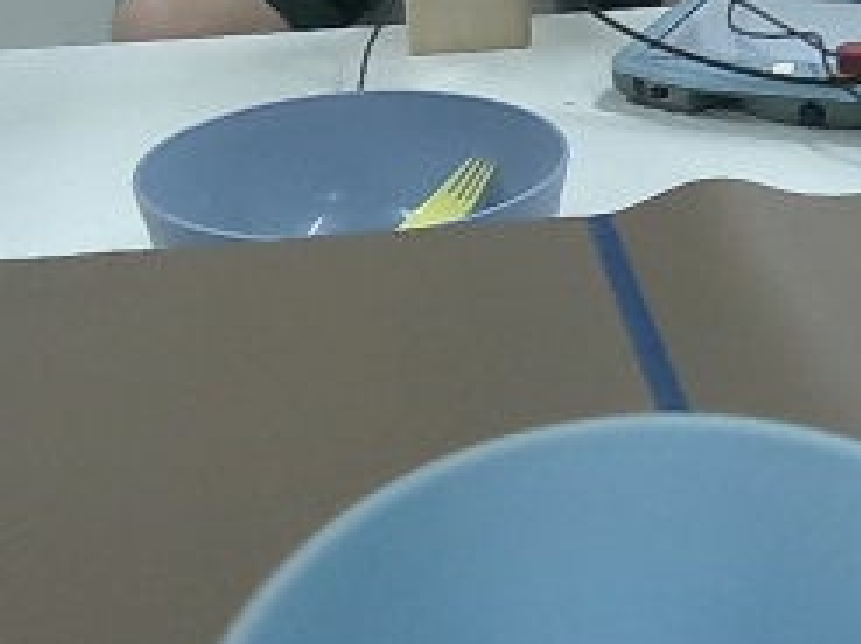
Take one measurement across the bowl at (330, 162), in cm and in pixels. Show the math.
Actual size ≈ 19.8 cm
Edge pixels: (133, 180), (566, 144)
Size in pixels = √((566 - 133)² + (180 - 144)²) = 434 px
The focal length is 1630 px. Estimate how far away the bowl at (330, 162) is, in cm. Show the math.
Distance from the camera = focal length · actual size / size in pixels = 1630 · 19.8 / 434 = 74.4 cm
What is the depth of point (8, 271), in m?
0.617
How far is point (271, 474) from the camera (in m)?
0.477
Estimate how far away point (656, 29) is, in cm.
115.8
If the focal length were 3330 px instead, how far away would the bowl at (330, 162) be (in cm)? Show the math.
Distance from the camera = focal length · actual size / size in pixels = 3330 · 19.8 / 434 = 151.9 cm
